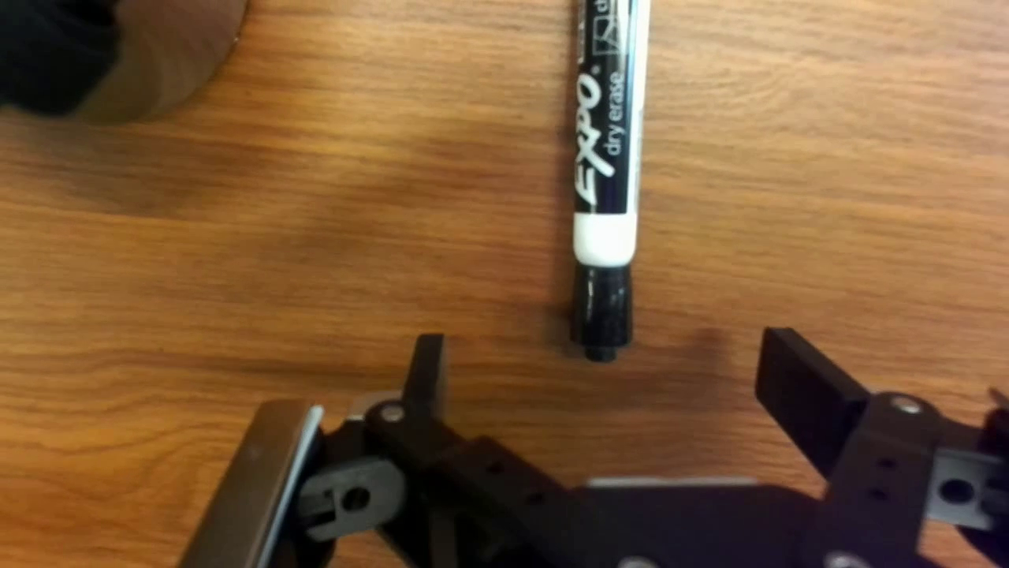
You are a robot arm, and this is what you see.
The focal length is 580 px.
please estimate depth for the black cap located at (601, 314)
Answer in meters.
It's roughly 0.169 meters from the lens.
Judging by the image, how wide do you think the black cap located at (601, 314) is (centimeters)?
About 1.7 centimeters, judging by the image.
